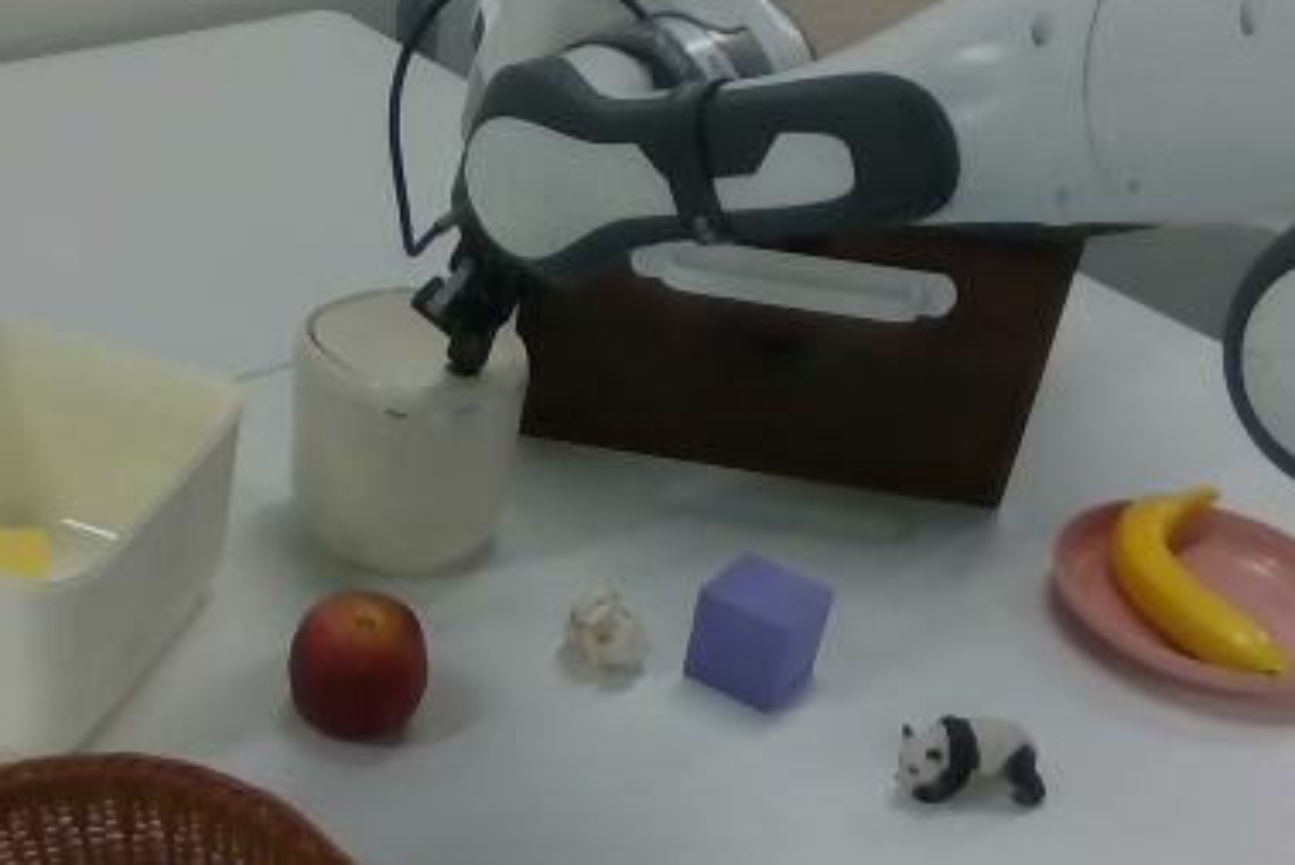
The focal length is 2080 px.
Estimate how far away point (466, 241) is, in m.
1.129
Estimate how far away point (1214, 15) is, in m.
0.701
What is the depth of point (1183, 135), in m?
0.718
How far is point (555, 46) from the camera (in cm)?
99.7
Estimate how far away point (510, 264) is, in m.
1.150
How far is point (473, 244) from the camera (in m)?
1.126
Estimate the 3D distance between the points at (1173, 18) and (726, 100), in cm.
17.9
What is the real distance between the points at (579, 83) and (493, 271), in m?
0.249
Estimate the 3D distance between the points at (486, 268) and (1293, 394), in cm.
55.3
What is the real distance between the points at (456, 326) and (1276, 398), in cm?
56.6
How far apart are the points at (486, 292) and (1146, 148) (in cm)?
48.0
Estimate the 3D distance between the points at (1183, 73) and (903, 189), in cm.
11.2
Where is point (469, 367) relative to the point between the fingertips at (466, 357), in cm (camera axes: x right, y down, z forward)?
0.2, 0.7, -0.9
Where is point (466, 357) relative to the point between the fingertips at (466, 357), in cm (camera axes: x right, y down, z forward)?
-0.1, 0.2, -2.2
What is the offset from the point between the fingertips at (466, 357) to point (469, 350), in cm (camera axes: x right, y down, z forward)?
0.1, -0.2, -2.6
